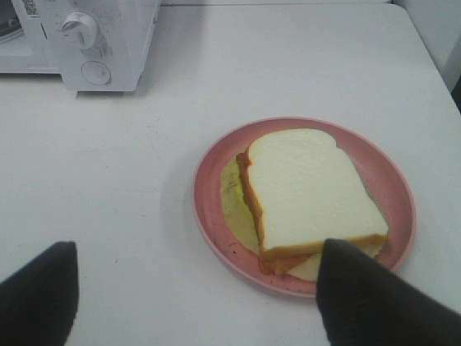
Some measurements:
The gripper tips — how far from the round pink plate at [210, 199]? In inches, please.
Something like 11.8 inches.
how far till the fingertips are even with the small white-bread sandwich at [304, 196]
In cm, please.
Close to 23.3 centimetres.
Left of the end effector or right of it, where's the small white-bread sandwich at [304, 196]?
Right.
